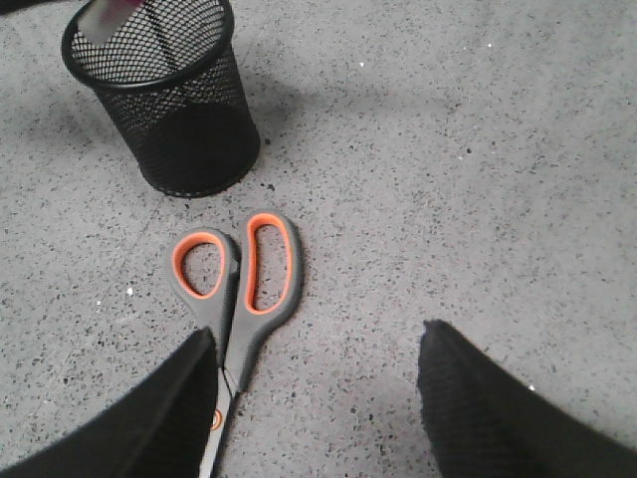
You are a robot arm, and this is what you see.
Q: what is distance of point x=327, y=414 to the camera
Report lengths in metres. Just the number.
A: 0.239
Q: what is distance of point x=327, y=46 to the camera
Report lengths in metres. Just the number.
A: 0.384
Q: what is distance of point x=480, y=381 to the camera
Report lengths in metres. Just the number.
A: 0.084
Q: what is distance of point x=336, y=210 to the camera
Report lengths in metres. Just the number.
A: 0.301
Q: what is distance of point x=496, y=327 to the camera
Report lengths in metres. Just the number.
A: 0.255
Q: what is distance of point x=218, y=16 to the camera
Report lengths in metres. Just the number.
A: 0.270
